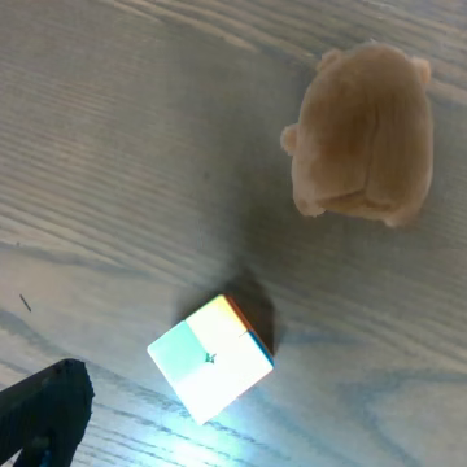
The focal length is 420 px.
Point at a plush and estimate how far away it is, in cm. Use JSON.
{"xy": [356, 143], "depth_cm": 22.5}
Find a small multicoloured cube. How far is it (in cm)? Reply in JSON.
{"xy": [209, 354], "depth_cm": 22.3}
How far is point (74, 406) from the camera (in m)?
0.09
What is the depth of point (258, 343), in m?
0.23
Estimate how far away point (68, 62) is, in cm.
30.9
